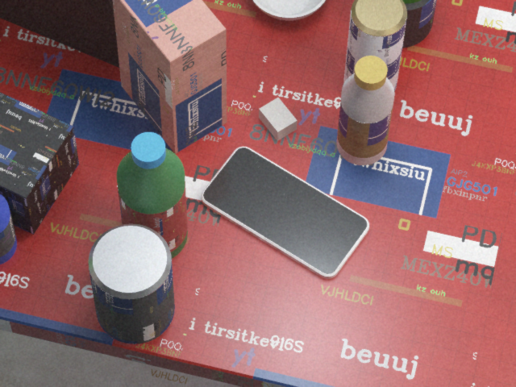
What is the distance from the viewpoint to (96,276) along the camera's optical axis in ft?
5.324

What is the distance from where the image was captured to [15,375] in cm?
236.8

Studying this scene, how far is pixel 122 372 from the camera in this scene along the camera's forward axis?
2.372 meters

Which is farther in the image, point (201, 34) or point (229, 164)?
point (229, 164)

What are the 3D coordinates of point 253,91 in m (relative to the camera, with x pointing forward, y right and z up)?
(1.841, -0.004, 0.102)

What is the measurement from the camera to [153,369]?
2.374m

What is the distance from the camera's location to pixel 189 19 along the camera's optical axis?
65.98 inches

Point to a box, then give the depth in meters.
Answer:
(173, 66), 1.666 meters

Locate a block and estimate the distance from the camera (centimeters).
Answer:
(277, 118), 180.6 centimeters

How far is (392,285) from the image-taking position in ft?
5.718

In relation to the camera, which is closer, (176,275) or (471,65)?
(176,275)

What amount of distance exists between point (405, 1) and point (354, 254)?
25.3 cm

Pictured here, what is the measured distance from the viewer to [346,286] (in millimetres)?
1742

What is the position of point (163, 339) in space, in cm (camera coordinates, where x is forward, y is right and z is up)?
(171.4, -8.8, -13.7)

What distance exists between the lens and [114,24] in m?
1.748

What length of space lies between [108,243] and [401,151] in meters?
0.336

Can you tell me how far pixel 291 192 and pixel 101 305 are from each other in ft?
0.771

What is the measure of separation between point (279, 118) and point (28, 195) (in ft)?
0.878

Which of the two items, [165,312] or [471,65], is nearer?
[165,312]
